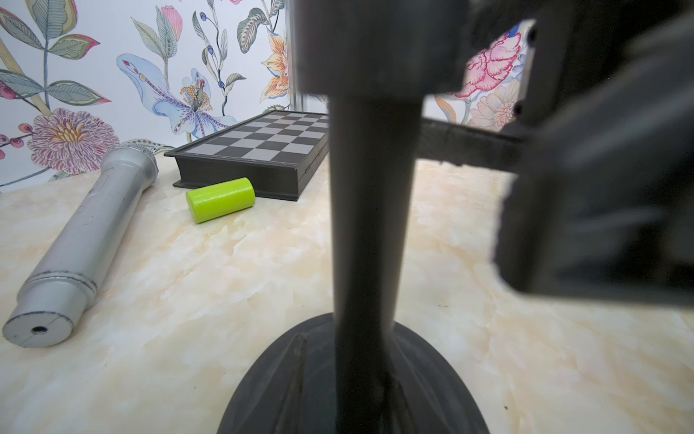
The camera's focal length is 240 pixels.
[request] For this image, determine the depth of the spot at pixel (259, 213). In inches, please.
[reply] 10.1 inches
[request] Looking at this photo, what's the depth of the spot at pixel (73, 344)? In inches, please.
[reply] 5.3 inches
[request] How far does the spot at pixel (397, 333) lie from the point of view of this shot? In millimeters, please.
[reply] 129 millimeters
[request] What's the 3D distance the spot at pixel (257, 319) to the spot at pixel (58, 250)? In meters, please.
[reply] 0.132 meters
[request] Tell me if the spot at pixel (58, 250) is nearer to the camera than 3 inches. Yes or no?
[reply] no
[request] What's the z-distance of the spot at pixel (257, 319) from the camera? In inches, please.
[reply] 6.0 inches
